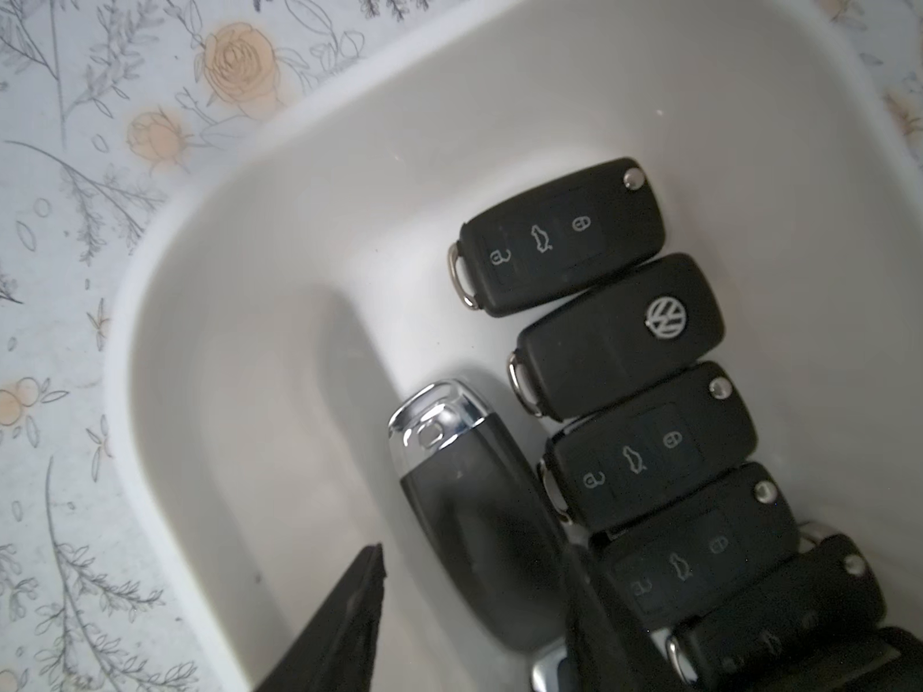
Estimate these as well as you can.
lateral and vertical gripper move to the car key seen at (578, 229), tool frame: 33 mm to the right, 64 mm up
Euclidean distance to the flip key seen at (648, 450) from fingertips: 64 mm
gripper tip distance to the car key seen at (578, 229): 95 mm
